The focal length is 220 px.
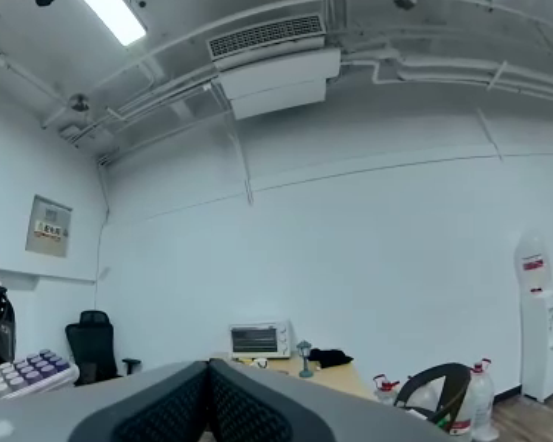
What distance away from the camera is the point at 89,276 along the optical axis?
1.741 meters

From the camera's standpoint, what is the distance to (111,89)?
176.1 centimetres

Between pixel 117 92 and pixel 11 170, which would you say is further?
pixel 117 92

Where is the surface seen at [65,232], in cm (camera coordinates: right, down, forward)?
(-207.9, 4.1, 159.9)

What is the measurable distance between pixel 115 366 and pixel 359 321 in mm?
2355

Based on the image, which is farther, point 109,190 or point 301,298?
point 109,190

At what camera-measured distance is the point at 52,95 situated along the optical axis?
4.119 ft

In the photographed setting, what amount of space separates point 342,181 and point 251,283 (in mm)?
1198

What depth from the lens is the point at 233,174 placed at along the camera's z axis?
218.2 cm

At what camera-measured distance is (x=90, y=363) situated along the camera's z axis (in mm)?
1324

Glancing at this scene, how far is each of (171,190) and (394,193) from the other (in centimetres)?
214.3

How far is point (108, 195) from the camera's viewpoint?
2299 mm

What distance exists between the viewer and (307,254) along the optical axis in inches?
73.37

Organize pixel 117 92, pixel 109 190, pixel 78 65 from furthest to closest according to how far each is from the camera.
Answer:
pixel 109 190 > pixel 117 92 > pixel 78 65

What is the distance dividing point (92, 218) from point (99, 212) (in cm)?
14.2

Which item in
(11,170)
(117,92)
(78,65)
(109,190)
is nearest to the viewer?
(11,170)

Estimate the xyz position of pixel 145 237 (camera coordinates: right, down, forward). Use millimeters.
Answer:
(-1357, 151, 2055)

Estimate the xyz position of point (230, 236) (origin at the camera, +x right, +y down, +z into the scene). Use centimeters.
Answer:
(-40.3, 13.5, 197.2)

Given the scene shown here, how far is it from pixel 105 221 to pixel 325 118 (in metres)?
2.731

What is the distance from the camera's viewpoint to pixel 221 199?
210.4 centimetres

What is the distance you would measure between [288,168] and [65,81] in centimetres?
233.1

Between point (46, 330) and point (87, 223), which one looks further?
point (87, 223)

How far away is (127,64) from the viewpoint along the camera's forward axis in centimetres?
140.4
